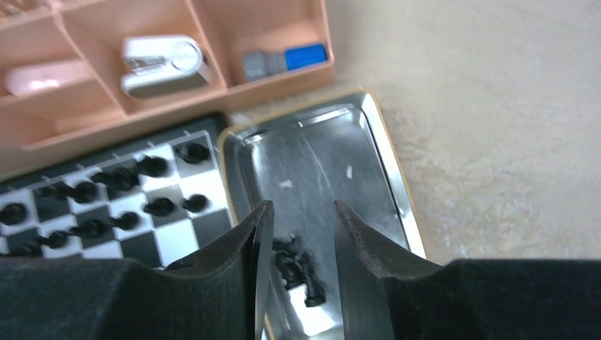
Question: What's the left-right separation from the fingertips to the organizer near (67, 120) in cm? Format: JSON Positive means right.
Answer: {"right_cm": -20.3}

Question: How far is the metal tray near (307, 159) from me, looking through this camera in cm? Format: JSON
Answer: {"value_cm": 25.8}

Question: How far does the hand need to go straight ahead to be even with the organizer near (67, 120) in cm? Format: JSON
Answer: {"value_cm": 11.8}

